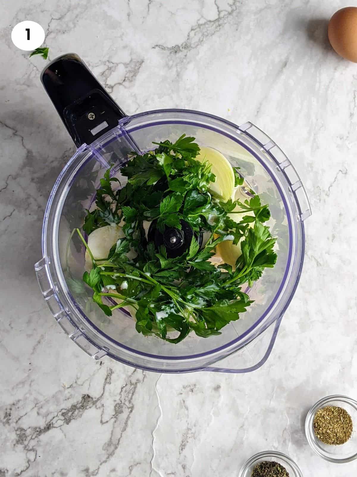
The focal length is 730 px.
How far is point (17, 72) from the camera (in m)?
0.536
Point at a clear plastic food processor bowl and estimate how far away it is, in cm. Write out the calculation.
Pixel: (121, 325)
Opposite edges: (48, 306), (302, 185)
Apparent span = sqrt((302 - 48)^2 + (306 - 185)^2) = 281 px
Real span ≈ 19.0 cm
Distance = focal length * real span / apparent span = 730 * 19.0 / 281 = 49.4 cm
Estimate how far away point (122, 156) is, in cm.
49.2
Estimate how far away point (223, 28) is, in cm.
55.8
